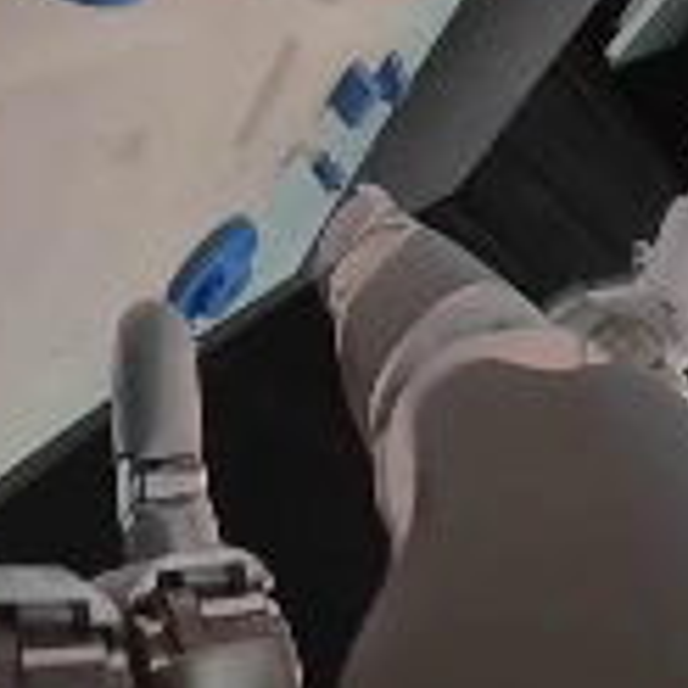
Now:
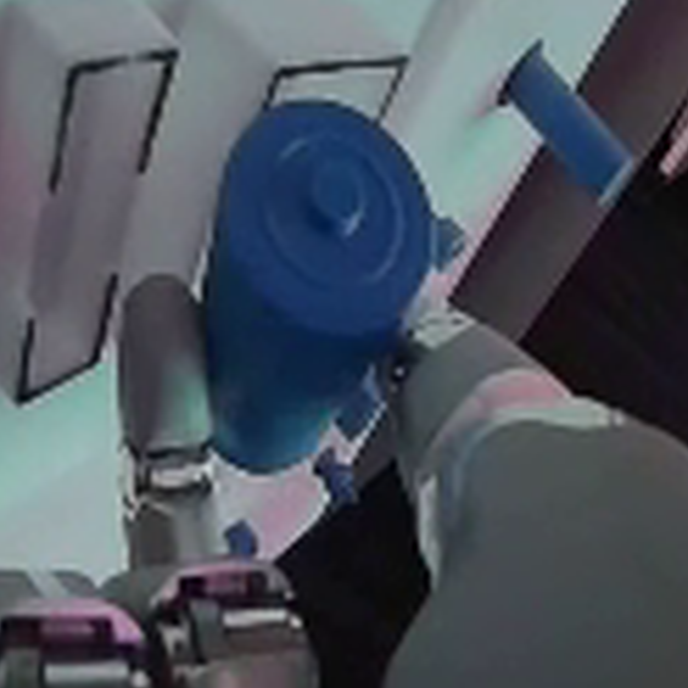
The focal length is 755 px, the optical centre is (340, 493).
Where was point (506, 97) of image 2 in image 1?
out of view
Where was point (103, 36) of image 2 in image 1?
out of view
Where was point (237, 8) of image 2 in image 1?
out of view
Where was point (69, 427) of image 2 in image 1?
out of view
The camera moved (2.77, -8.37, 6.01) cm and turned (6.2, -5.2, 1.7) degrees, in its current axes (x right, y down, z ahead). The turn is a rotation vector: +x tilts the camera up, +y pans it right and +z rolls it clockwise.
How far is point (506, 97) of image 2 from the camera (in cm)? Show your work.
Same point in image 1: out of view, so can't triangulate
Depth by eye ≈ 21.0 cm
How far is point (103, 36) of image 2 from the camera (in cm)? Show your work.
Same point in image 1: out of view, so can't triangulate
Depth by eye ≈ 8.5 cm
